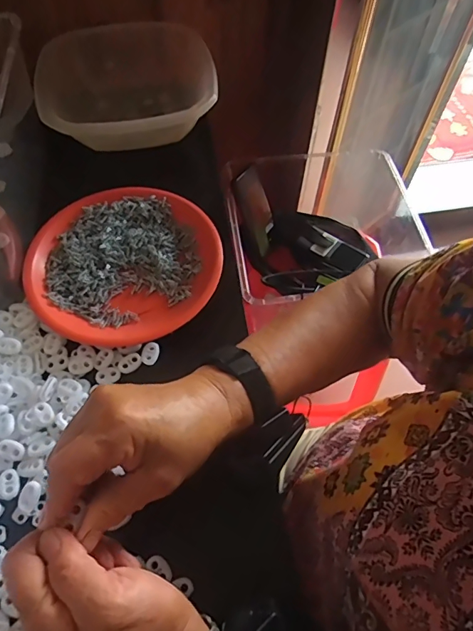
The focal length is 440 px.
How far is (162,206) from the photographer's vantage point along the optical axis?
1.601 ft

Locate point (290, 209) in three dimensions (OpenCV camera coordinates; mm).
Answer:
(107, -209, 859)

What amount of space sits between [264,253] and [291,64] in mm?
316

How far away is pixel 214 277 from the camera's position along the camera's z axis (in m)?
0.44

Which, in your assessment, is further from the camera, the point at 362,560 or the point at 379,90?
the point at 379,90

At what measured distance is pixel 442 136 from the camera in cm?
168.6

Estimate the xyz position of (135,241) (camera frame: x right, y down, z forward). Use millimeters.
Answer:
(-108, -79, 469)

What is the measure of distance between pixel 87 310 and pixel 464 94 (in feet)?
6.66

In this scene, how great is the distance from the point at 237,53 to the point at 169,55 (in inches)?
6.89

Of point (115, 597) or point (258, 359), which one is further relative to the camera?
point (258, 359)

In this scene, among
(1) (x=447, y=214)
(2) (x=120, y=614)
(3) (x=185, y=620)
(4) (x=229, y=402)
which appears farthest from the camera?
(1) (x=447, y=214)

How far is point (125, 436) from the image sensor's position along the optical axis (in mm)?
244

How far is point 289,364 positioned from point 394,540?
0.14 meters

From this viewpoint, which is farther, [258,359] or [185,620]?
[258,359]

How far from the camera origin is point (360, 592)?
0.831 feet

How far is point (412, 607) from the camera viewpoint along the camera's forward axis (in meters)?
0.22

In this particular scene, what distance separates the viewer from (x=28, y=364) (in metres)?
0.40

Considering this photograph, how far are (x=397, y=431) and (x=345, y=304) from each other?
0.405 ft

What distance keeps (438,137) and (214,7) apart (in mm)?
1327

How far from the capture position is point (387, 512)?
0.25m

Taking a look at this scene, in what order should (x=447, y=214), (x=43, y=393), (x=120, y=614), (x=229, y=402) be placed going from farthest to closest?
(x=447, y=214), (x=43, y=393), (x=229, y=402), (x=120, y=614)

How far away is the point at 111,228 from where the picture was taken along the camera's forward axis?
0.47m

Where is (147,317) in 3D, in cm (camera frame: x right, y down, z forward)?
(-8.9, 0.2, 43.5)
